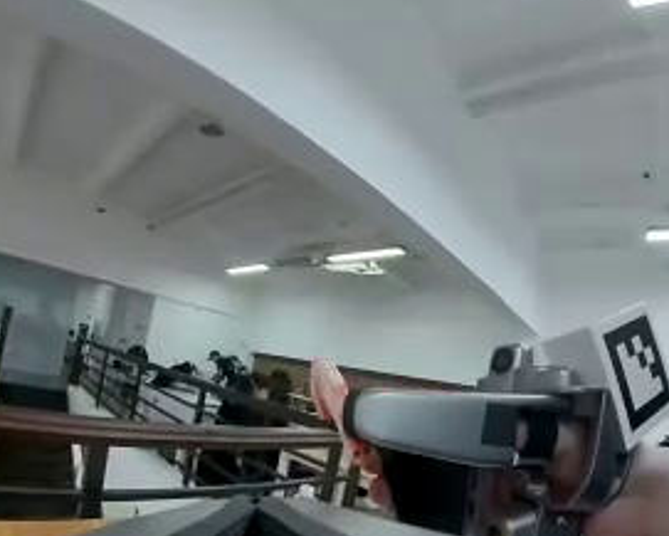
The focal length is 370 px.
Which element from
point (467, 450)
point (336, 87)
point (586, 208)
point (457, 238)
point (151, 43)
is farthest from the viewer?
point (586, 208)

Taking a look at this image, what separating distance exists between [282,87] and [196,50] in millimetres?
339

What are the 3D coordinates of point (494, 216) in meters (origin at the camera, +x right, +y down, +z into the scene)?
(1.157, -0.386, 2.708)

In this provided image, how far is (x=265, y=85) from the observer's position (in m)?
1.196

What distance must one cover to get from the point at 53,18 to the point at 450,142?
203.7 centimetres

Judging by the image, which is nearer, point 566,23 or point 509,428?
point 509,428

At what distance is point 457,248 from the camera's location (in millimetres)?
2192

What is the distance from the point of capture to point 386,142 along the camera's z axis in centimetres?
172.8

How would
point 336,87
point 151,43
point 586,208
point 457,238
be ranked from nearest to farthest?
point 151,43 → point 336,87 → point 457,238 → point 586,208

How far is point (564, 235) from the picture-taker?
3531 mm

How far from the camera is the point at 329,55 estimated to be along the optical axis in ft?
4.853

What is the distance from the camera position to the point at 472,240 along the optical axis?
2373 mm

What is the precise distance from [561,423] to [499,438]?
0.132ft

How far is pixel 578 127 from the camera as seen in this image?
2.322m

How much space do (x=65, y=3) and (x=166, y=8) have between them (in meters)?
0.283

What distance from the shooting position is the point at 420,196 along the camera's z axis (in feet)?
6.282

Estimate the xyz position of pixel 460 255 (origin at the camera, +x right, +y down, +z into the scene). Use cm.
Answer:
(73.7, -8.0, 221.6)

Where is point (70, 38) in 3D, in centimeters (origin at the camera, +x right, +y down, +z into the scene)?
(-71.2, -69.1, 84.4)

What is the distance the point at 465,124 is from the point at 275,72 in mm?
1572

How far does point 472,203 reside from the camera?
2.421 metres

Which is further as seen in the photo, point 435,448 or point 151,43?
point 151,43

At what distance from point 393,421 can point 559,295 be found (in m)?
4.065

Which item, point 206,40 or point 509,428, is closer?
point 509,428
